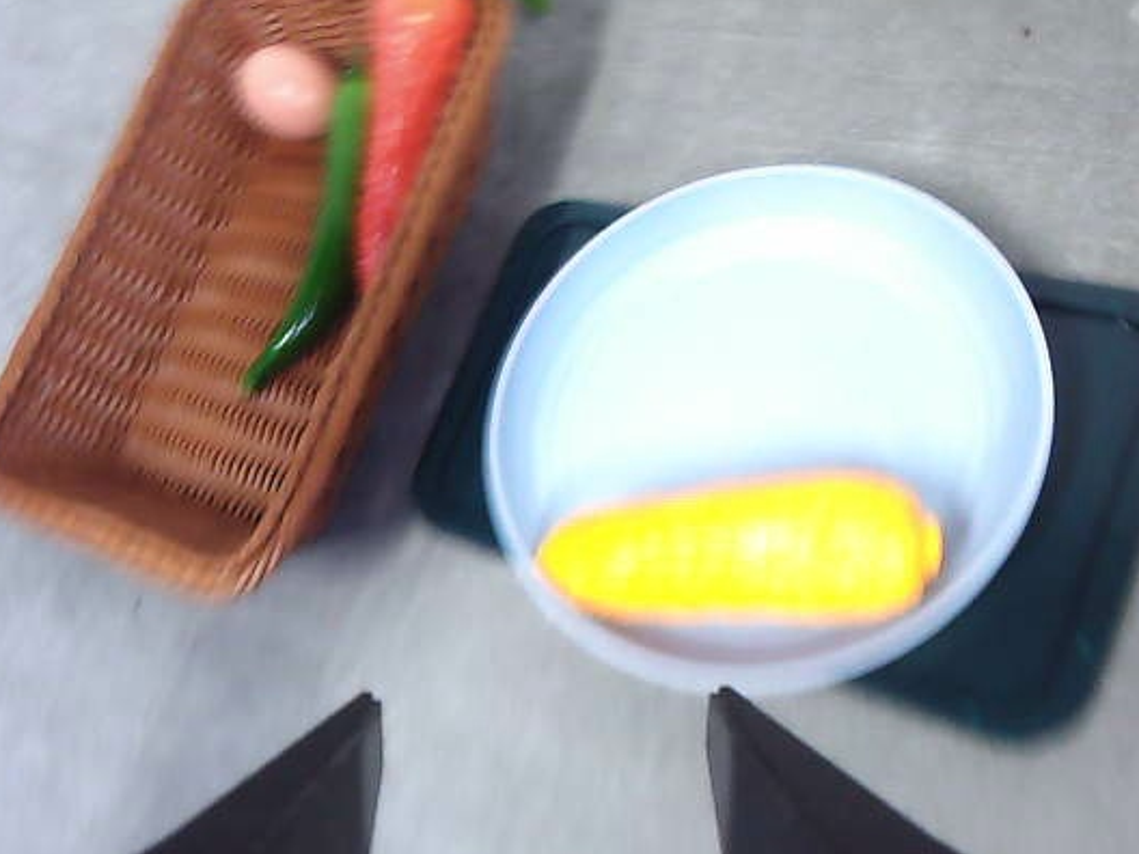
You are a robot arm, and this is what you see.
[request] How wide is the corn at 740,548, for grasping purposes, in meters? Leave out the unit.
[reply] 0.05
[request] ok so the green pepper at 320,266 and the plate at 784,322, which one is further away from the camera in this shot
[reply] green pepper
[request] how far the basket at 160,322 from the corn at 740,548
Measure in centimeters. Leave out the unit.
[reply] 34
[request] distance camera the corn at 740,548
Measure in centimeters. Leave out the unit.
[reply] 32
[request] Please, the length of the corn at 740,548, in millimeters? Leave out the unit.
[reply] 135
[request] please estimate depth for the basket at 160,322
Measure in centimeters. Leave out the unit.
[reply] 50
